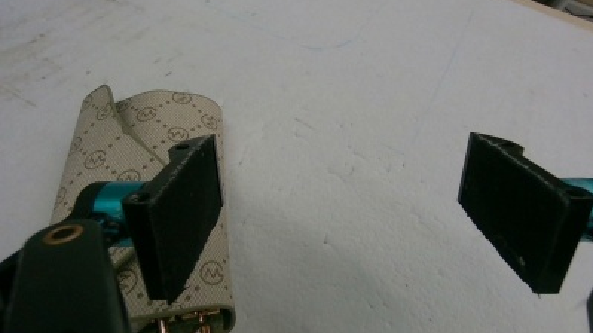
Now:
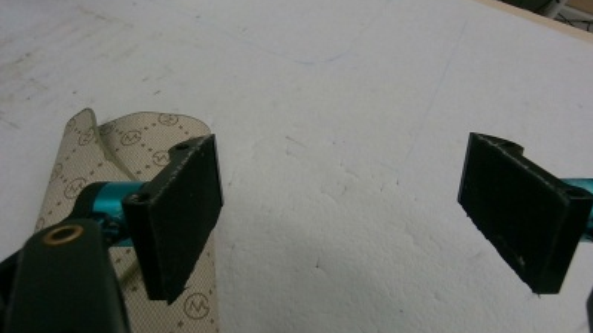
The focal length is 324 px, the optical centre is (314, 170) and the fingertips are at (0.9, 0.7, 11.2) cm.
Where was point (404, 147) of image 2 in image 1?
[411, 131]
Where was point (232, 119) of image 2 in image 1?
[242, 101]
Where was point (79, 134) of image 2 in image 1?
[97, 109]
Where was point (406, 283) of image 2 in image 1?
[411, 259]
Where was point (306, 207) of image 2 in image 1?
[315, 186]
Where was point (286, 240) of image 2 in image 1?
[295, 216]
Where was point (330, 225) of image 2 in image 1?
[338, 203]
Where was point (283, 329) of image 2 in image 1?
[292, 299]
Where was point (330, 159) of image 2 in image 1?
[338, 141]
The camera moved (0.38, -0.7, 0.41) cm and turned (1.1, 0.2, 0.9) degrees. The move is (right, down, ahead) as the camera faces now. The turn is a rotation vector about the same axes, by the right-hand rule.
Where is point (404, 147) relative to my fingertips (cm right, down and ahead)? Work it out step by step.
Match in image 1: (411, 131)
Lens distortion: small, but the point shifts too little to triangulate reliably
Depth ≈ 18.8 cm
Right of the camera = (x - centre x) * depth / focal length = (404 - 314) * 18.8 / 324 = 5.2 cm
Down from the camera = (y - centre y) * depth / focal length = (147 - 170) * 18.8 / 324 = -1.3 cm
Offset = (right, down, depth) - fingertips = (5.2, -1.3, 18.8) - (0.9, 0.7, 11.2) = (4.3, -2.0, 7.6) cm
If I closed now, would that point be between the fingertips? no
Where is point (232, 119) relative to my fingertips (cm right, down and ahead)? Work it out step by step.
Match in image 1: (242, 101)
Lens distortion: small, but the point shifts too little to triangulate reliably
Depth ≈ 18.4 cm
Right of the camera = (x - centre x) * depth / focal length = (232 - 314) * 18.4 / 324 = -4.7 cm
Down from the camera = (y - centre y) * depth / focal length = (119 - 170) * 18.4 / 324 = -2.9 cm
Offset = (right, down, depth) - fingertips = (-4.7, -2.9, 18.4) - (0.9, 0.7, 11.2) = (-5.6, -3.6, 7.2) cm
If I closed now, would that point be between the fingertips? no
